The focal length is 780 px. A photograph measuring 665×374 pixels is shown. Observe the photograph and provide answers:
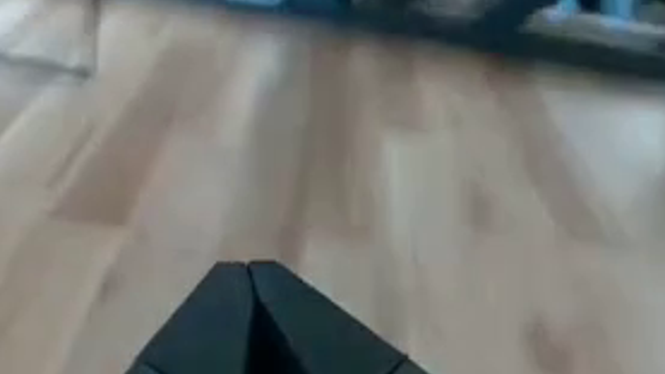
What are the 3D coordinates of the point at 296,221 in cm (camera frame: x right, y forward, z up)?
(-2.0, 41.2, -1.8)

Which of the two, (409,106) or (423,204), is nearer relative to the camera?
(423,204)

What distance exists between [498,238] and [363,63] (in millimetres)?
247

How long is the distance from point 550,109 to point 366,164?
0.21 metres

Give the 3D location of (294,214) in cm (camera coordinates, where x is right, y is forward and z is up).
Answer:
(-2.2, 41.9, -1.5)

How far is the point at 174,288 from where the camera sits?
34.2cm

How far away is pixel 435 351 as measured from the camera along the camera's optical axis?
348mm

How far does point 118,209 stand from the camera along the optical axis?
0.39 metres

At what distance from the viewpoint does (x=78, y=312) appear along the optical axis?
31.5 cm

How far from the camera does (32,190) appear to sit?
38.3 cm

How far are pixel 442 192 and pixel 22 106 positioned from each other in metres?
0.26

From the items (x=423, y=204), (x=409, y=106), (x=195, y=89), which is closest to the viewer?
(x=423, y=204)

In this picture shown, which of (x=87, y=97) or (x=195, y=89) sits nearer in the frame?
(x=87, y=97)

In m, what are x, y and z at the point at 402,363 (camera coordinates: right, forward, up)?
(0.006, 0.077, -0.017)

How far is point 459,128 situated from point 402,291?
0.21 metres

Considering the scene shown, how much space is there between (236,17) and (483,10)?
0.722ft

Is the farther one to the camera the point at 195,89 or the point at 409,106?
the point at 409,106

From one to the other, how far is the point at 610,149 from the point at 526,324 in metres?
0.24

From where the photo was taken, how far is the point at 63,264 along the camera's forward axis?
0.34 metres

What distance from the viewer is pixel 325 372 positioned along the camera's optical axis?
74mm

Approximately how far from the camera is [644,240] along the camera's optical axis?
473 millimetres

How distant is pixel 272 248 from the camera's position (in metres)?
0.39

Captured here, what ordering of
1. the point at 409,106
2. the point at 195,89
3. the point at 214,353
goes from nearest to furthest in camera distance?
1. the point at 214,353
2. the point at 195,89
3. the point at 409,106
